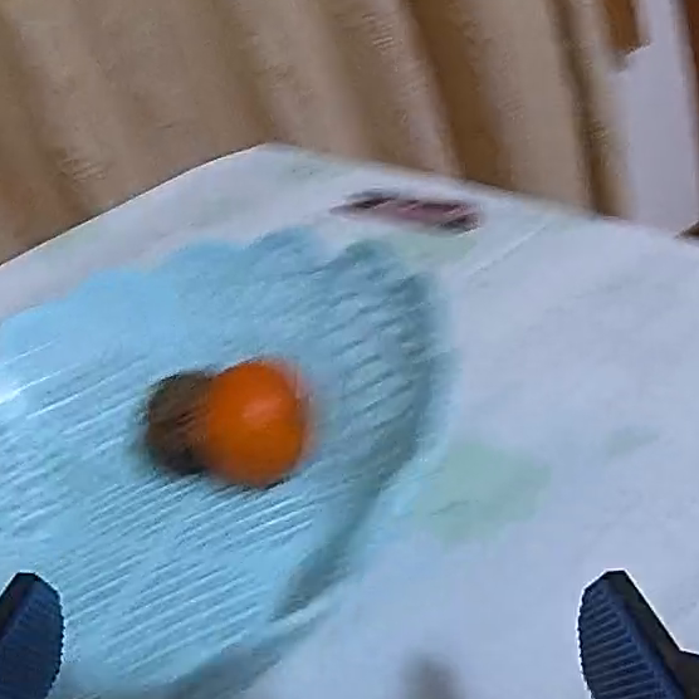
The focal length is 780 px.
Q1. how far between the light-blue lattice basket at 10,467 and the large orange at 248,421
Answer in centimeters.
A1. 11.1 centimeters

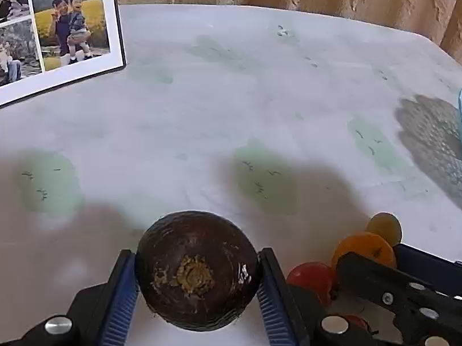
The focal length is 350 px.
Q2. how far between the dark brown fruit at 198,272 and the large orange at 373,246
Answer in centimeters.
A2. 12.4 centimeters

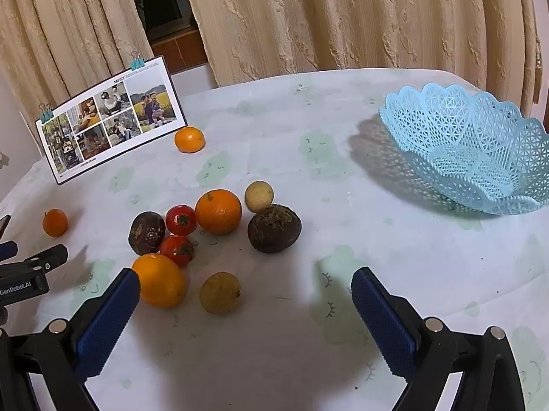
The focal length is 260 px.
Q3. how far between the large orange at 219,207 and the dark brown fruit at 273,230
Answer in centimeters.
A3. 4.8 centimeters

